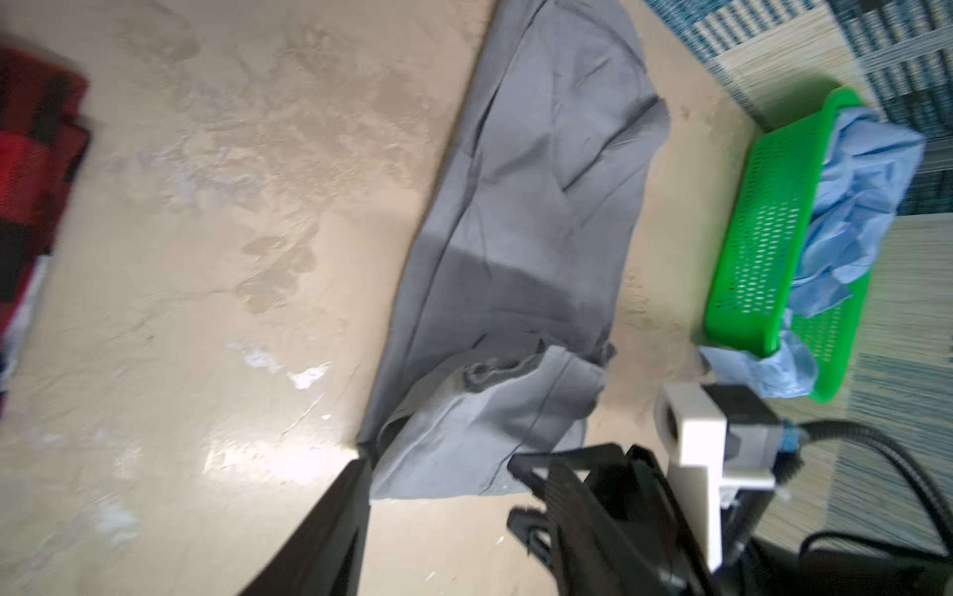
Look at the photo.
Is the robot's tool lined up with the grey cloth at pixel x=521, y=245, allowing 0.04m of error? True or false? -> False.
From the fingertips, how far forward (along the gripper axis) is the grey cloth at pixel x=521, y=245, in meters? -> 0.256m from the fingertips.
